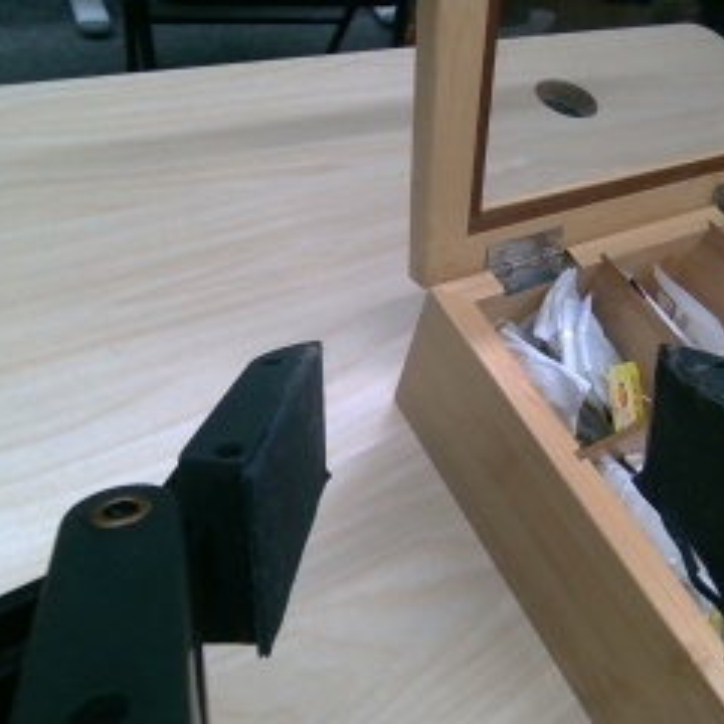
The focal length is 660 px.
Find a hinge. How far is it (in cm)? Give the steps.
Position in the image: (529, 260)
Edges: (521, 239), (535, 285)
Apparent span = √((535 − 521)² + (285 − 239)²) = 48 px
Physical span ≈ 1.9 cm
Depth = focal length × physical span / apparent span = 660 × 1.9 / 48 = 26.1 cm
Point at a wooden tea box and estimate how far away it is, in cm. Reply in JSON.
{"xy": [610, 140], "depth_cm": 26.8}
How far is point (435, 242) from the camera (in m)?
0.23
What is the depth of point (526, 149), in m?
0.25
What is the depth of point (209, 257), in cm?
32.1
